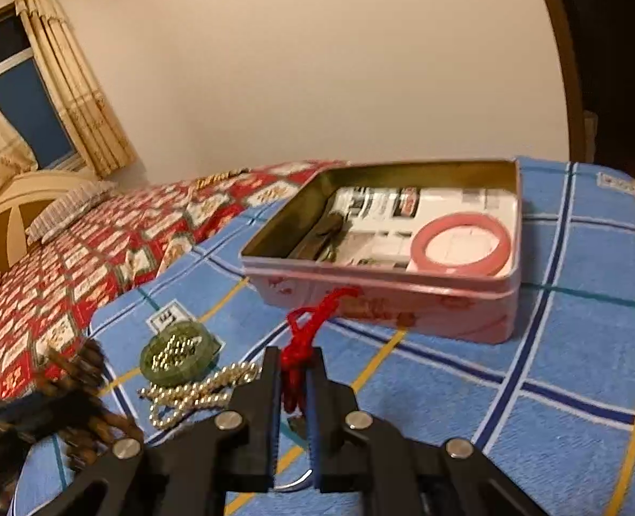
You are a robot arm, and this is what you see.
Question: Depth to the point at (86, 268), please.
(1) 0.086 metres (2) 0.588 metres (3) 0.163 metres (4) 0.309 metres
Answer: 2

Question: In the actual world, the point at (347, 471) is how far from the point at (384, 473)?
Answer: 0.009 metres

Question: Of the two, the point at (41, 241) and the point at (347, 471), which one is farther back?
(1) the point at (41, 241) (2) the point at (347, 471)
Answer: 1

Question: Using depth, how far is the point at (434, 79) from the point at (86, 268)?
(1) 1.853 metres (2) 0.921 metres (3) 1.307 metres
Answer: 3

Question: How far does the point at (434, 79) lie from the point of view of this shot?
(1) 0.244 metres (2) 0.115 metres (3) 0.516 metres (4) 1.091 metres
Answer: 4

